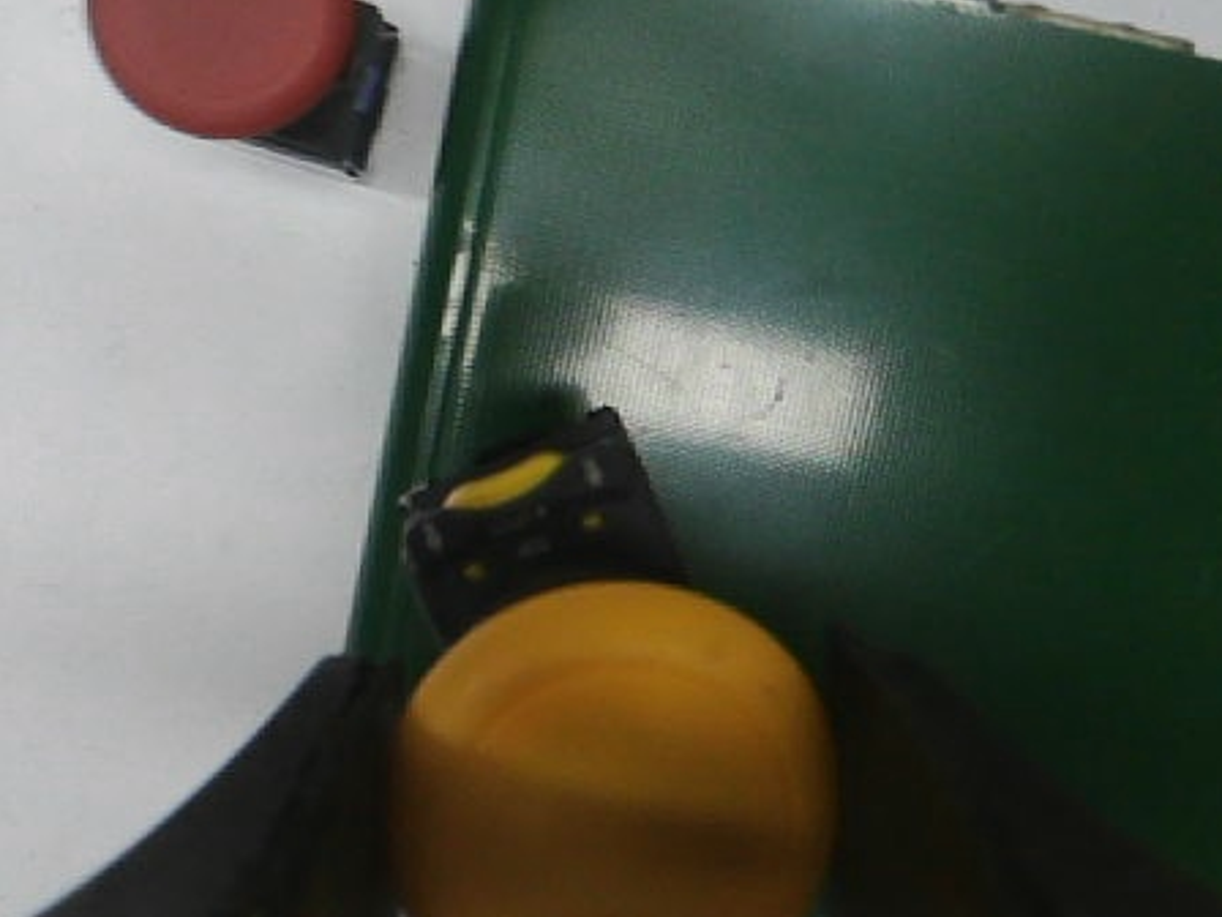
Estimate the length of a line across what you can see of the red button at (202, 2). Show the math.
Actual span ≈ 3.7 cm
Opposite edges: (88, 2), (353, 2)
Span in pixels = 353 − 88 = 265 px
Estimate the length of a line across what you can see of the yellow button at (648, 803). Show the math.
Actual span ≈ 3.9 cm
Opposite edges: (394, 803), (833, 803)
Span in pixels = 833 − 394 = 439 px
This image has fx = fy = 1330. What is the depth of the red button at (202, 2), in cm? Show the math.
Distance = focal length × actual span ÷ span in pixels = 1330 × 3.7 ÷ 265 = 18.6 cm
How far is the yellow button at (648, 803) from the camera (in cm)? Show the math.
Distance = focal length × actual span ÷ span in pixels = 1330 × 3.9 ÷ 439 = 11.8 cm
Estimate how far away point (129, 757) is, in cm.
27.6
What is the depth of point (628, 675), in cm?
11.7
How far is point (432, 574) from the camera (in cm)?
14.8
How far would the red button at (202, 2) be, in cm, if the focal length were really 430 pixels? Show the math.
Distance = focal length × actual span ÷ span in pixels = 430 × 3.7 ÷ 265 = 6.0 cm
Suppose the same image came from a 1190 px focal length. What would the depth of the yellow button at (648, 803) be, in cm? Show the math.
Distance = focal length × actual span ÷ span in pixels = 1190 × 3.9 ÷ 439 = 10.6 cm
